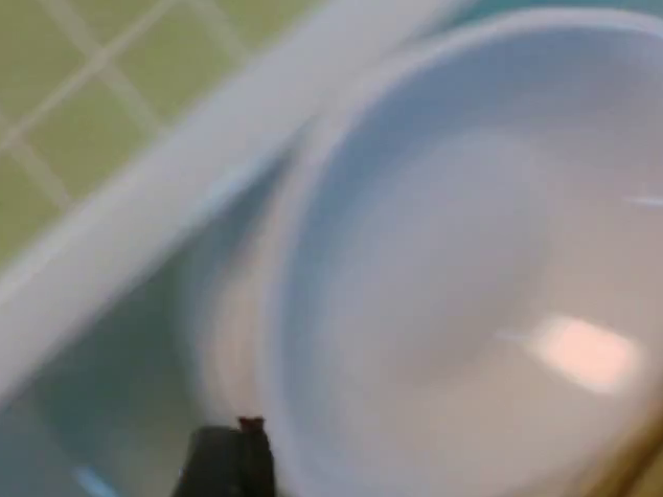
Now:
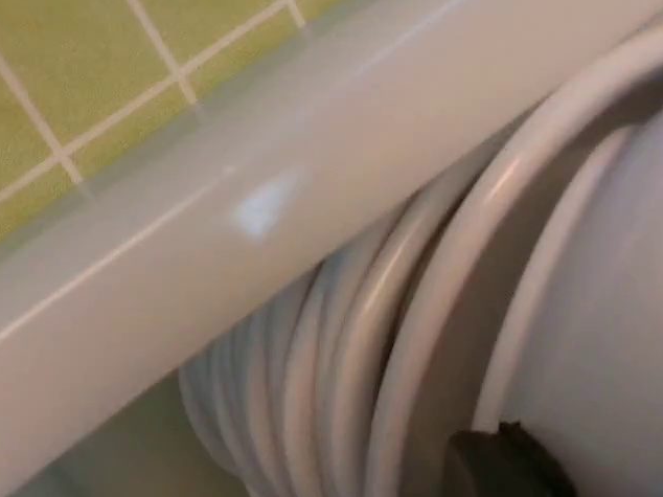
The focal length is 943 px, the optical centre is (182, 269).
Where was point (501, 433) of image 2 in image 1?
on the gripper
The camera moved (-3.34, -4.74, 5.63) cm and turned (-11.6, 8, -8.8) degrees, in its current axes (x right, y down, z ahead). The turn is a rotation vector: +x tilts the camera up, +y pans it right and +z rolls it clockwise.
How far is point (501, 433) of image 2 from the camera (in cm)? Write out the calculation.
In image 1: it moves with the camera, so can't triangulate
Depth ≈ 11.4 cm
